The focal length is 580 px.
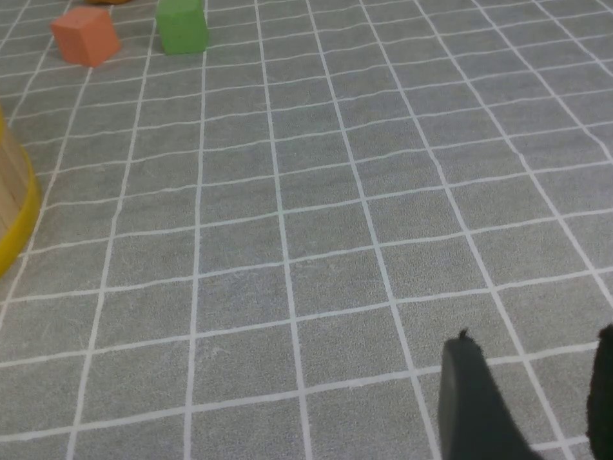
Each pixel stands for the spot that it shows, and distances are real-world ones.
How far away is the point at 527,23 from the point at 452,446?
1.579 feet

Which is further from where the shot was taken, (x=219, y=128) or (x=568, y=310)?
(x=219, y=128)

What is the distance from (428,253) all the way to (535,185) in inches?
3.32

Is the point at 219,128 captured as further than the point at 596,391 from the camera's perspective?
Yes

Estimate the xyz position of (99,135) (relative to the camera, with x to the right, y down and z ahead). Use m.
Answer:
(-0.153, -0.070, 0.431)

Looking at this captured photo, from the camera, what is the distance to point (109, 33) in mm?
517

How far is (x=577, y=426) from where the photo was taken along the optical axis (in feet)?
0.774

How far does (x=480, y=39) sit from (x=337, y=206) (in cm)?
22.8

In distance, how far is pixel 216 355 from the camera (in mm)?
278

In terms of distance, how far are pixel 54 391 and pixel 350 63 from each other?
32.9 centimetres

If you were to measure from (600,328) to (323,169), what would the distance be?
0.602 feet

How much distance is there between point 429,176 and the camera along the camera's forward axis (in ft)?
1.183

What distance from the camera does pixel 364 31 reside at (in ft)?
1.682

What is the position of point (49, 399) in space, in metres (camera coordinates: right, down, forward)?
(-0.119, 0.078, 0.269)

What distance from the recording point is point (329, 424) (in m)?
0.247

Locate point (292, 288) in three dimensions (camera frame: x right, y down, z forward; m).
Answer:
(-0.007, 0.030, 0.305)

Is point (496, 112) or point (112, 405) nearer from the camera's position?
point (112, 405)

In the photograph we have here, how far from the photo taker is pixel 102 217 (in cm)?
36.1

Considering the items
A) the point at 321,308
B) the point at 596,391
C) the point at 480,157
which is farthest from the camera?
the point at 480,157

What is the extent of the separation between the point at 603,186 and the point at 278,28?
1.047 feet

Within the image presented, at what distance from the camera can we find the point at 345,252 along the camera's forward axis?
32.0cm

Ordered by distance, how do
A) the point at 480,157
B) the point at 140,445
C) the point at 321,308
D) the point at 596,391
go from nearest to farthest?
the point at 596,391, the point at 140,445, the point at 321,308, the point at 480,157

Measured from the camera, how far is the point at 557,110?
39.8cm
